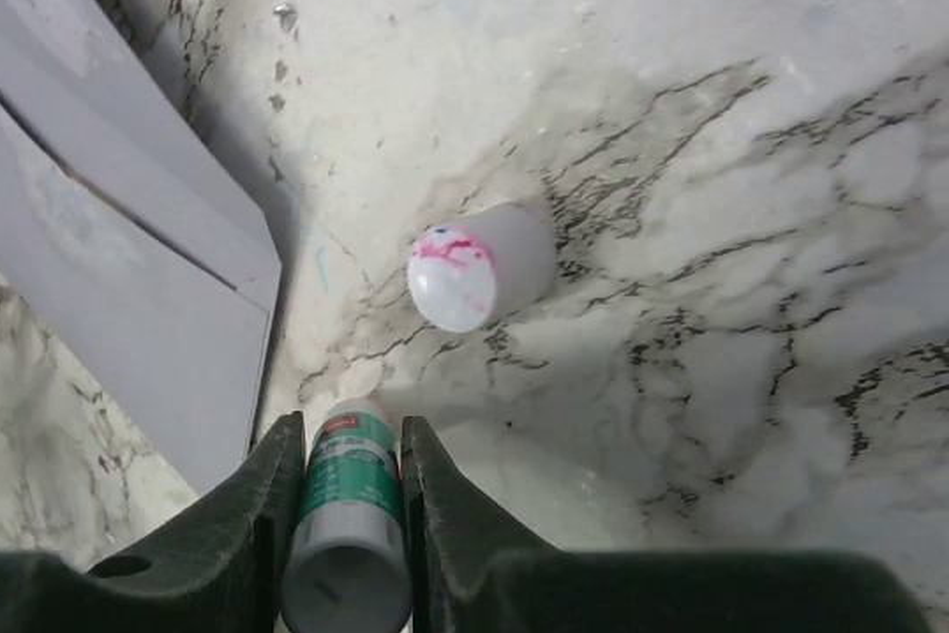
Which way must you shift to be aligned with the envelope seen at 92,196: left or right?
Left!
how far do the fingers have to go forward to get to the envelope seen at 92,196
4.3 in.
